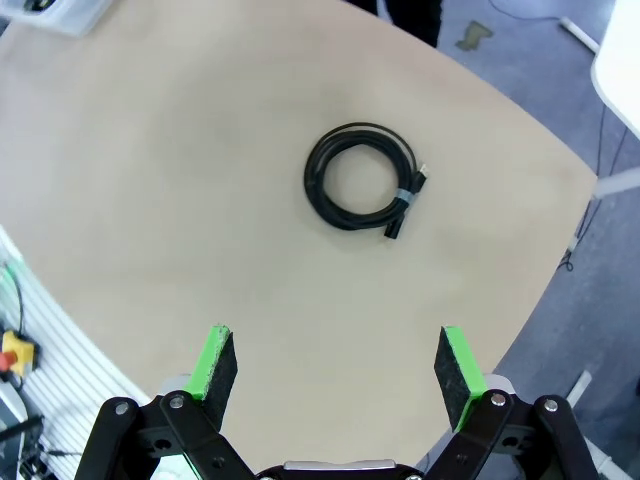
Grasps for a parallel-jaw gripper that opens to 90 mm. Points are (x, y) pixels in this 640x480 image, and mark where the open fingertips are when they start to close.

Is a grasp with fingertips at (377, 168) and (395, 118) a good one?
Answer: Yes

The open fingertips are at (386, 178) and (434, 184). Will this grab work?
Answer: Yes

